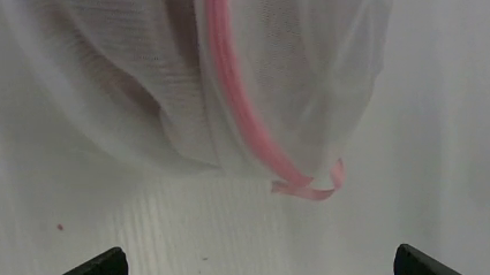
Query: If the gripper moves 3 centimeters in the direction it points, is it still short of the bag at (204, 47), or not?
A) Yes
B) No
Result: A
Query: left or right of the gripper, the bag?
A) left
B) right
Result: A
